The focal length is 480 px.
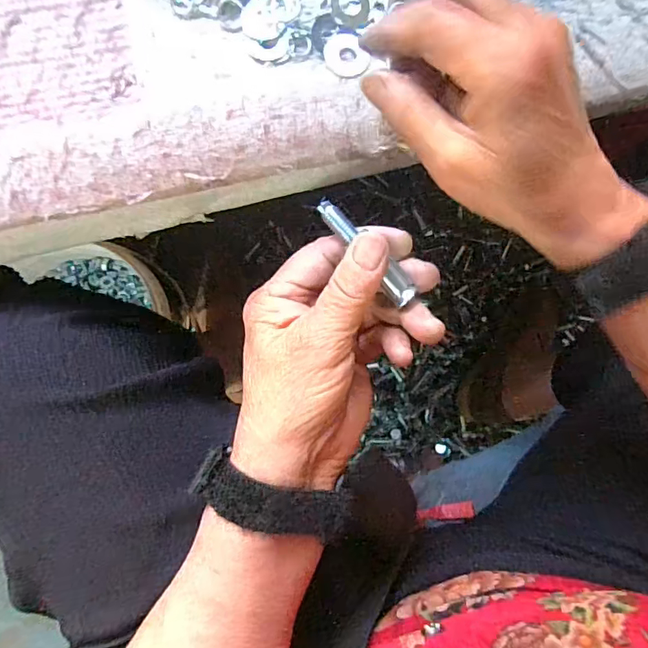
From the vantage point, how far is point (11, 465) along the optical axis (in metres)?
0.265

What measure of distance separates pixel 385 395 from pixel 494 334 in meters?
0.168

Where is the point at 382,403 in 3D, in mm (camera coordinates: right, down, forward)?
(84, 109, 651)

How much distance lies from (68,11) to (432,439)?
2.032ft

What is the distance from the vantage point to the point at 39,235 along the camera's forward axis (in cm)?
26.8

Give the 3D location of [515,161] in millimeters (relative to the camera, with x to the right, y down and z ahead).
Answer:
(75, -63, 180)

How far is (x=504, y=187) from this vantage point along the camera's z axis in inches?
7.43

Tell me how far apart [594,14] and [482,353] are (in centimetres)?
44.5

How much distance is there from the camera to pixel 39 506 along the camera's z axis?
0.272 metres

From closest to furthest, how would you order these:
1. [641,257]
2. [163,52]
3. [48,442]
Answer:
[641,257] < [163,52] < [48,442]

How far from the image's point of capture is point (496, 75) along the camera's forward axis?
0.166 metres

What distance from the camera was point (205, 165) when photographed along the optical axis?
0.237 meters

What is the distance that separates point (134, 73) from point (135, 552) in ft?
0.885

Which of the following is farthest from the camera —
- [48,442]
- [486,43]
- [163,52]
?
[48,442]

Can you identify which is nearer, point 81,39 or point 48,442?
point 81,39

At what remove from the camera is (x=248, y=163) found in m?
0.240

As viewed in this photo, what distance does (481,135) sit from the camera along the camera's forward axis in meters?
0.182

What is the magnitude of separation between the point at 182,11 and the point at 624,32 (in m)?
0.231

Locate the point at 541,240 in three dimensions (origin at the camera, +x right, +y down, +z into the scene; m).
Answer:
(0.096, -0.037, 0.202)

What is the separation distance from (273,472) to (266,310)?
0.232 ft

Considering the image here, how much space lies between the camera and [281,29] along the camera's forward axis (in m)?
0.239

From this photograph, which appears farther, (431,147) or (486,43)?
(431,147)

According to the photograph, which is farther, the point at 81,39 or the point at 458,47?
the point at 81,39
